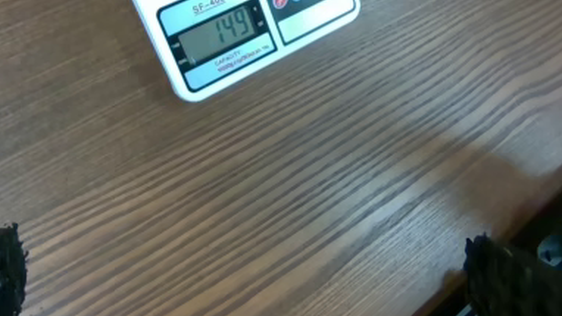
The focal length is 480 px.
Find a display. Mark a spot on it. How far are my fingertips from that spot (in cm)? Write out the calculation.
Where the fingertips would meet: pixel (253, 257), depth ≈ 9.5 cm
Display: pixel (228, 30), depth ≈ 30.2 cm
Ahead = object depth - fingertip depth = 30.2 - 9.5 = 20.7 cm
Right of the fingertips ≈ -1.7 cm
Down from the fingertips ≈ -7.1 cm
Total distance = √(ahead² + right² + down²) = √(20.7² + (-1.7)² + (-7.1)²) = 21.9 cm
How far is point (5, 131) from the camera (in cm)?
26.5
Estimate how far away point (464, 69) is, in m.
0.413
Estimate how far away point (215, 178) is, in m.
0.317
